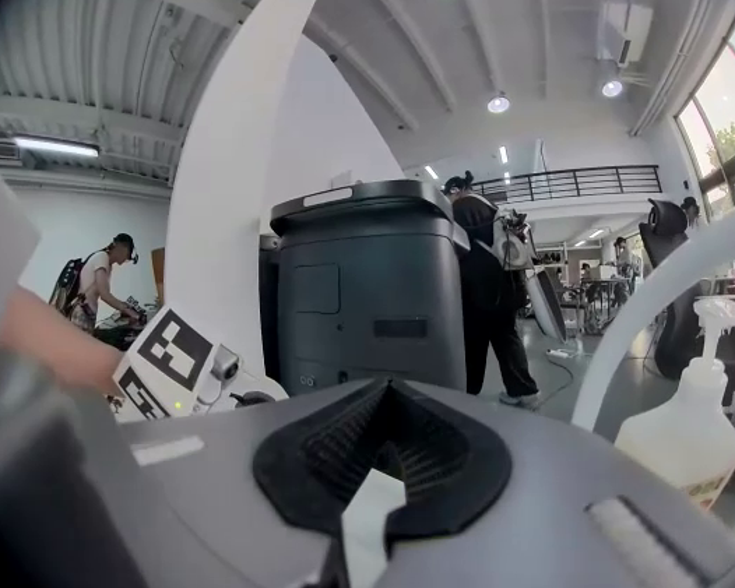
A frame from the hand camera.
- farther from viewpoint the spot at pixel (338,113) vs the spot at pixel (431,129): The spot at pixel (431,129).
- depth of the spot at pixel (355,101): 217 cm.
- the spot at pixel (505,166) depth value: 444 cm.
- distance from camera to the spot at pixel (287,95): 138 cm.
